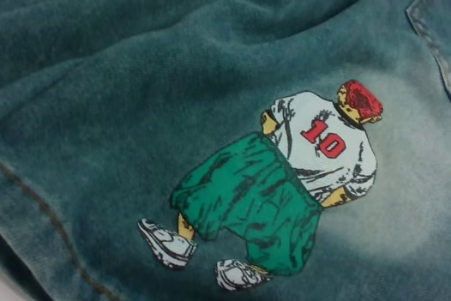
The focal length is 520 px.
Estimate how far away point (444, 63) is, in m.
0.302
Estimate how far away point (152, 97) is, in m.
0.209
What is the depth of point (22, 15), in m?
0.203
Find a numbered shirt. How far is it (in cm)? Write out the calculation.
Pixel: (327, 151)
Opposite edges: (290, 96), (361, 196)
Apparent size = sqrt((361 - 290)^2 + (196 - 96)^2) = 123 px
Real size: about 5.6 cm
Distance = focal length * real size / apparent size = 520 * 5.6 / 123 = 23.7 cm
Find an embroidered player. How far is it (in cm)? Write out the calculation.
Pixel: (265, 188)
Opposite edges: (232, 143), (315, 228)
Apparent size = sqrt((315 - 232)^2 + (228 - 143)^2) = 119 px
Real size: about 5.0 cm
Distance = focal length * real size / apparent size = 520 * 5.0 / 119 = 21.8 cm
